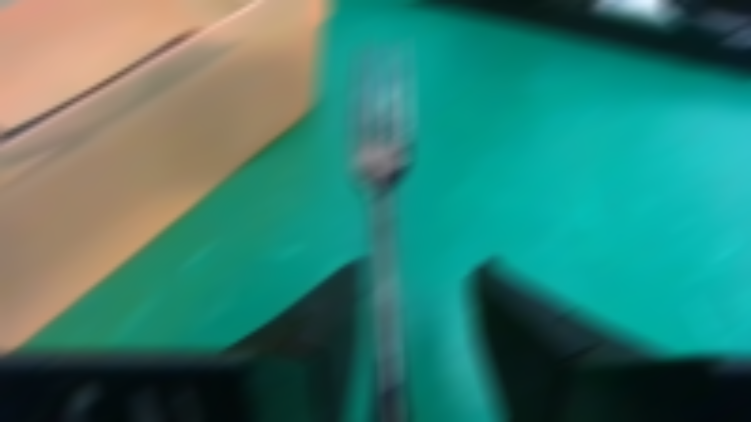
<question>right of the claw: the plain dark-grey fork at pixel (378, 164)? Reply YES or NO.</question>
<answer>NO</answer>
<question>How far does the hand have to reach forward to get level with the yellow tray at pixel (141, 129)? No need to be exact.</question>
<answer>2 centimetres</answer>
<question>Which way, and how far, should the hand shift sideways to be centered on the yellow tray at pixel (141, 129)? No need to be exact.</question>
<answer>8 centimetres left</answer>
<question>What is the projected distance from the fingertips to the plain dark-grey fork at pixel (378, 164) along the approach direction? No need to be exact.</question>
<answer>7 centimetres</answer>
